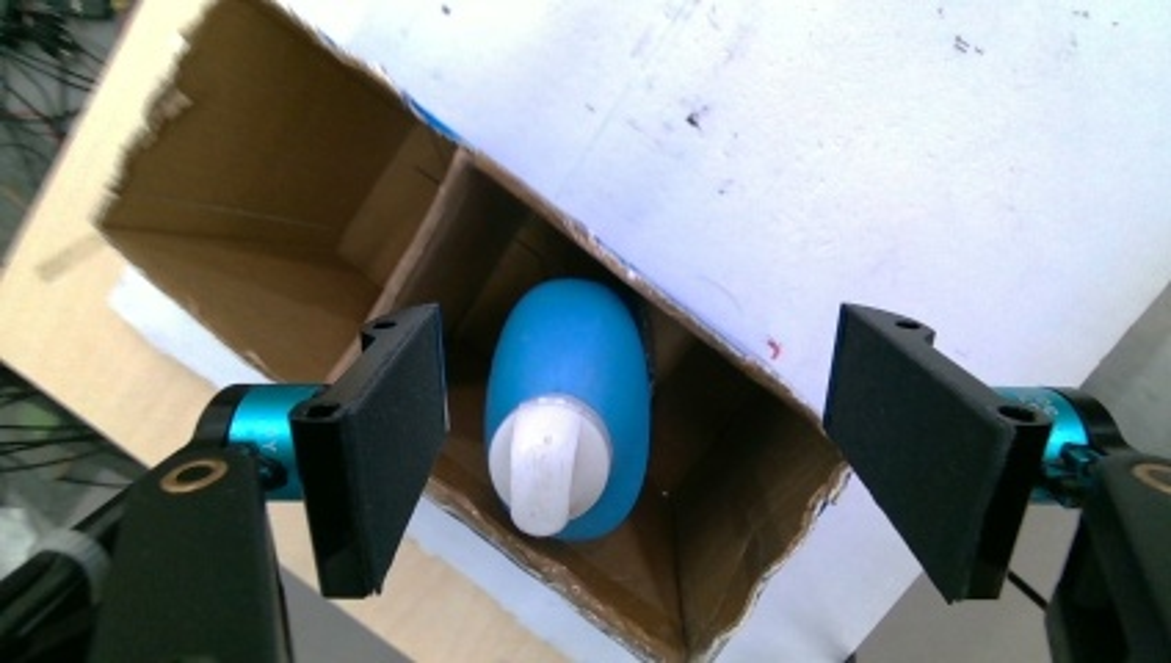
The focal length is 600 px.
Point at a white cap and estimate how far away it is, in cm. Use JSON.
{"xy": [550, 440], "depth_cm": 15.1}
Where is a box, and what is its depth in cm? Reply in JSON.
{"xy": [302, 214], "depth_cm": 30.3}
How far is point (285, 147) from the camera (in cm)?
26.1
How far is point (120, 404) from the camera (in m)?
0.41
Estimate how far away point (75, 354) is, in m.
0.41
